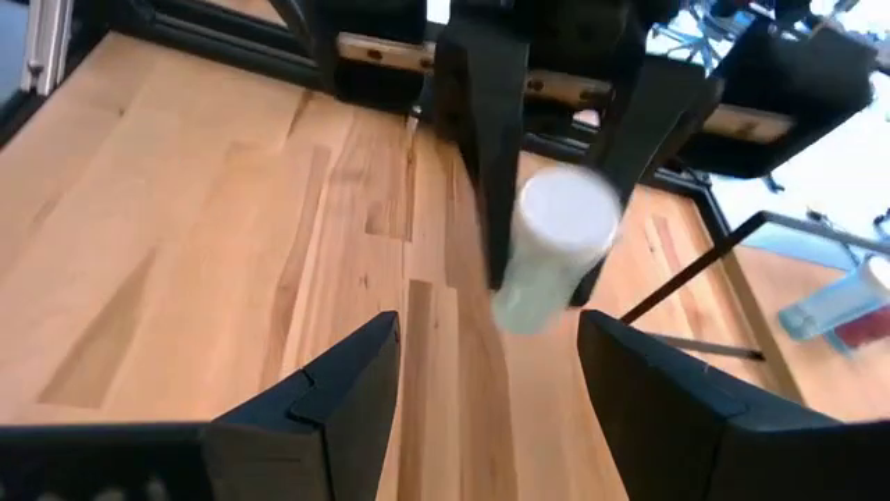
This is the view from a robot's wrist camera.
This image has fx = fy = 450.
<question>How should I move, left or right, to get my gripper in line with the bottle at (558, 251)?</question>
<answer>right</answer>
